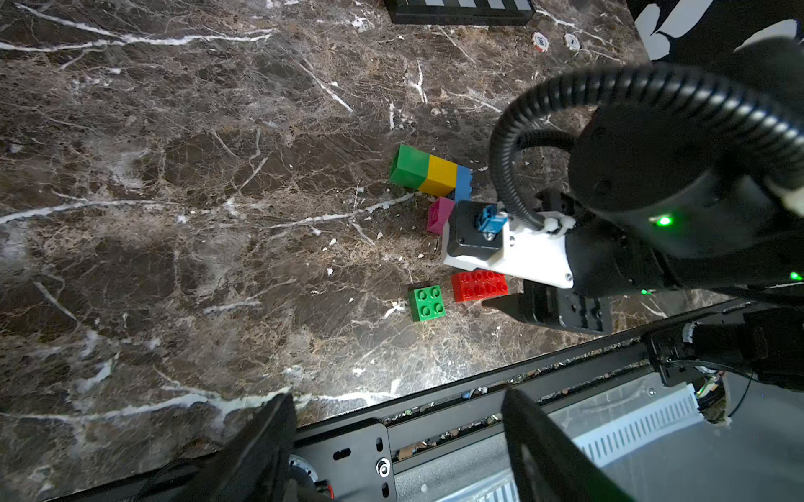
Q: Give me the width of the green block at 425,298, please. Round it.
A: 4cm or so.
